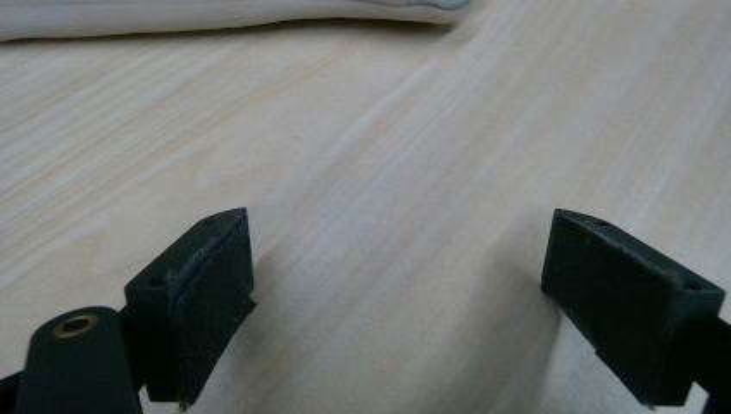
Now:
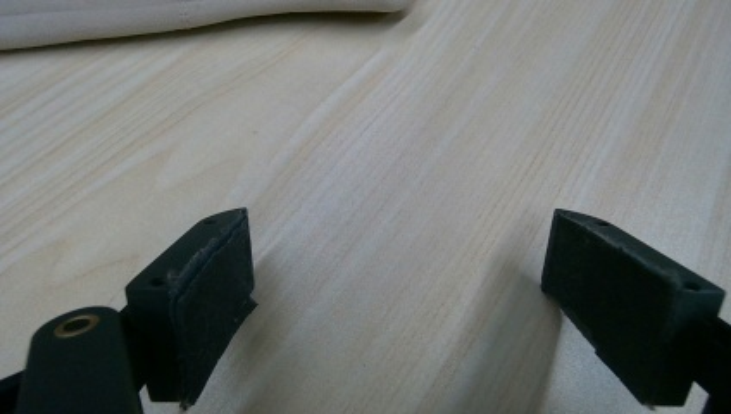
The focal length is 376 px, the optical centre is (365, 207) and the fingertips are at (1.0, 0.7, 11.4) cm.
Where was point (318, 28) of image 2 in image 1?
[365, 35]
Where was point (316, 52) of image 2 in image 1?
[362, 60]
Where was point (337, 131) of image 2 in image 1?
[379, 143]
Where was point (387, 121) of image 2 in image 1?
[430, 136]
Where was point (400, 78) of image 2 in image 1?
[447, 92]
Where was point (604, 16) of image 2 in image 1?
[665, 40]
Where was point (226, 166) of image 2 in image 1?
[266, 169]
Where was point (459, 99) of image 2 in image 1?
[506, 118]
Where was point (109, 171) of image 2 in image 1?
[151, 166]
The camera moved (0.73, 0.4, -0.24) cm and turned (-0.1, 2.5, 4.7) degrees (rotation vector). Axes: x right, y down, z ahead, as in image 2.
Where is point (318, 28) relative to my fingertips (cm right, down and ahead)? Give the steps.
In image 1: (365, 35)
Lens distortion: small, but there's too little parallax to triangulate reliably
Depth ≈ 15.5 cm
Right of the camera = (x - centre x) · depth / focal length = (318 - 365) · 15.5 / 376 = -1.9 cm
Down from the camera = (y - centre y) · depth / focal length = (28 - 207) · 15.5 / 376 = -7.4 cm
From the fingertips = (right, down, depth) - fingertips = (-1.9, -7.4, 15.5) - (1.0, 0.7, 11.4) = (-2.9, -8.1, 4.1) cm
Would the fingertips close on that exact spot? no
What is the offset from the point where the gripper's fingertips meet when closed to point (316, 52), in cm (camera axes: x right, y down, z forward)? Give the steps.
In image 1: (362, 60)
Lens distortion: small
With the camera's turn undone = (362, 60) rotated by (0.1, -2.5, -4.7) degrees = (333, 60)
Parallax in x = 333 - 316 = 17 px
Pixels from centre = 333 - 365 = -32 px
Depth = (focal length · move right - pixels from centre · move ahead) / parallax = (376 · 0.73 - (-32) · (-0.24)) / 17 = (274.48 - 7.68) / 17 = 266.8 / 17 = 15.7 cm
Right of the camera = (x - centre x) · depth / focal length = (316 - 365) · 15.7 / 376 = -2.0 cm
Down from the camera = (y - centre y) · depth / focal length = (52 - 207) · 15.7 / 376 = -6.5 cm
From the fingertips = (right, down, depth) - fingertips = (-2.0, -6.5, 15.7) - (1.0, 0.7, 11.4) = (-3.0, -7.2, 4.3) cm
Would the fingertips close on that exact spot? no
